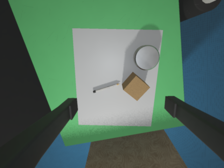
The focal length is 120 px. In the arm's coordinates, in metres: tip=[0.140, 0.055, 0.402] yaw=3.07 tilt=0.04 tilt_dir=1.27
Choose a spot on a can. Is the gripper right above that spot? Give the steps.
Can: pixel (146, 57)
Going straight down, the gripper lands at: (115, 66)
Gap right in the picture ≈ 0.103 m
Gap up in the picture ≈ 0.033 m
Picture right, in the arm's axes = (cos(yaw), sin(yaw)) = (cos(3.07), sin(3.07)) = (-0.997, 0.072)
Picture up, in the arm's axes = (-sin(yaw), cos(yaw)) = (-0.072, -0.997)
Move = gap right × picture right + gap up × picture up = 0.103 × (-0.997, 0.072) + 0.033 × (-0.072, -0.997) = (-0.105, -0.025) m
Goal = tip + move = (0.140, 0.055) + (-0.105, -0.025) = (0.035, 0.030) m
Length of the move = √((-0.105)² + (-0.025)²) = 0.108 m
Lined up (within 0.02 m)? 0.108 ≥ 0.02, so no
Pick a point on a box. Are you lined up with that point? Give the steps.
Box: pixel (135, 86)
Going straight down, the gripper lands at: (115, 66)
Gap right in the picture ≈ 0.062 m
Gap up in the picture ≈ -0.058 m
Picture right, in the arm's axes = (cos(yaw), sin(yaw)) = (cos(3.07), sin(3.07)) = (-0.997, 0.072)
Picture up, in the arm's axes = (-sin(yaw), cos(yaw)) = (-0.072, -0.997)
Move = gap right × picture right + gap up × picture up = 0.062 × (-0.997, 0.072) + (-0.058) × (-0.072, -0.997) = (-0.058, 0.062) m
Goal = tip + move = (0.140, 0.055) + (-0.058, 0.062) = (0.082, 0.117) m
Length of the move = √((-0.058)² + 0.062²) = 0.085 m
Lined up (within 0.02 m)? 0.085 ≥ 0.02, so no
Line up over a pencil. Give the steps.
Pencil: pixel (105, 87)
Going straight down, the gripper lands at: (115, 66)
Gap right in the picture ≈ -0.038 m
Gap up in the picture ≈ -0.080 m
Picture right, in the arm's axes = (cos(yaw), sin(yaw)) = (cos(3.07), sin(3.07)) = (-0.997, 0.072)
Picture up, in the arm's axes = (-sin(yaw), cos(yaw)) = (-0.072, -0.997)
Move = gap right × picture right + gap up × picture up = -0.038 × (-0.997, 0.072) + (-0.080) × (-0.072, -0.997) = (0.044, 0.077) m
Goal = tip + move = (0.140, 0.055) + (0.044, 0.077) = (0.184, 0.132) m
Length of the move = √(0.044² + 0.077²) = 0.089 m
Already lined up (within 0.02 m)? 0.089 ≥ 0.02, so no
